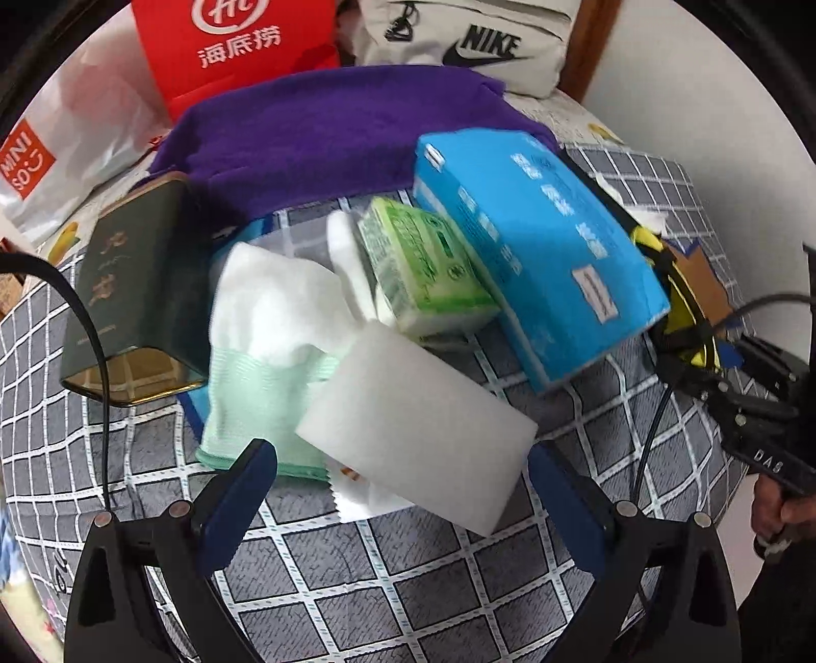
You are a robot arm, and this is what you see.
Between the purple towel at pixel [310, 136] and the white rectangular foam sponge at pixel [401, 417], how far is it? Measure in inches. 10.1 in
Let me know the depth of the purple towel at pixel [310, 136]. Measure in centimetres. 22.0 cm
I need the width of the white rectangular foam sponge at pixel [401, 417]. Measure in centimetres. 4.8 cm
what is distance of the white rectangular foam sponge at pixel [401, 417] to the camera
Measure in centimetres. 10.3 cm
